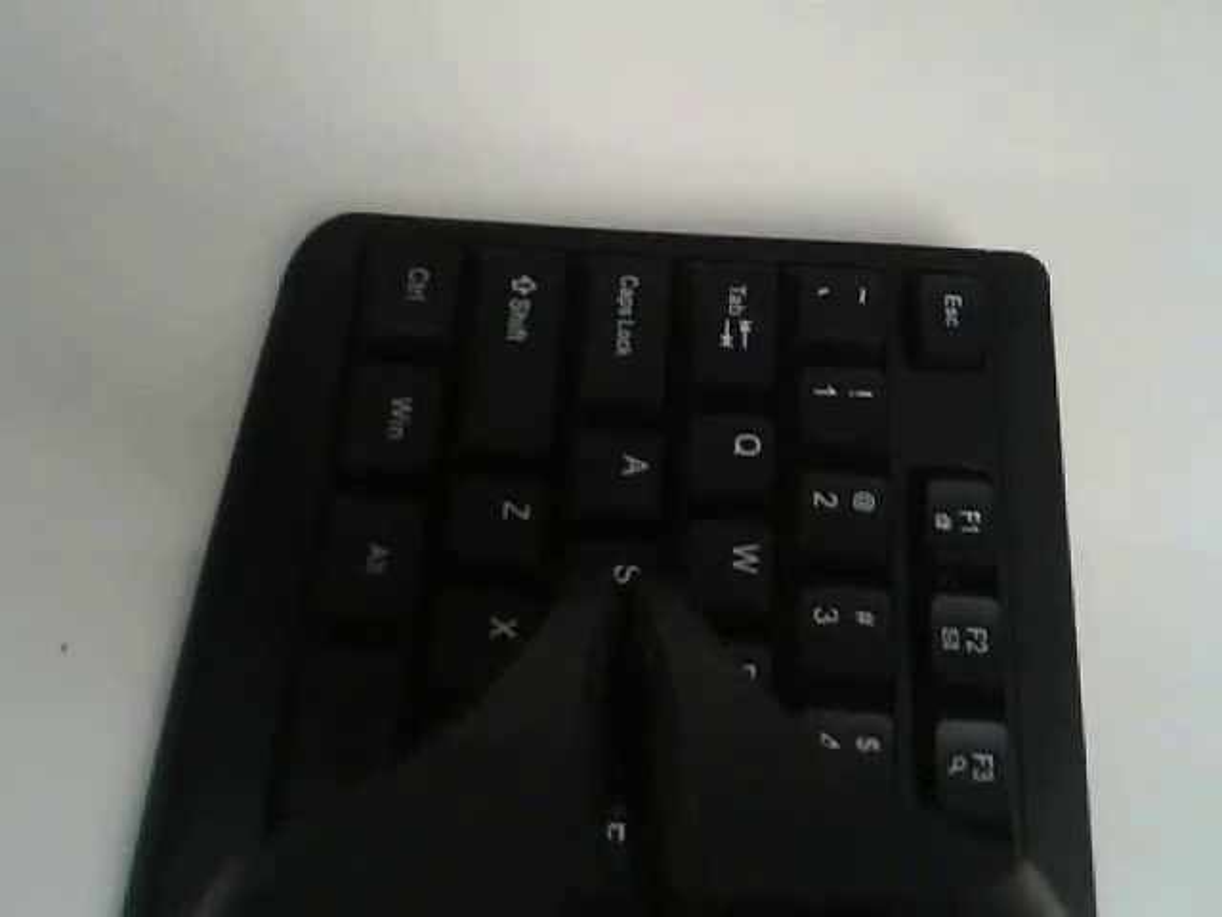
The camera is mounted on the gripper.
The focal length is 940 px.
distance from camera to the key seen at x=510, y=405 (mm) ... 159
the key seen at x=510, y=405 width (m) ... 0.014
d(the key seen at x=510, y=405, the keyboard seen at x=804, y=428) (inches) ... 2.0
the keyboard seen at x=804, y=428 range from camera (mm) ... 158
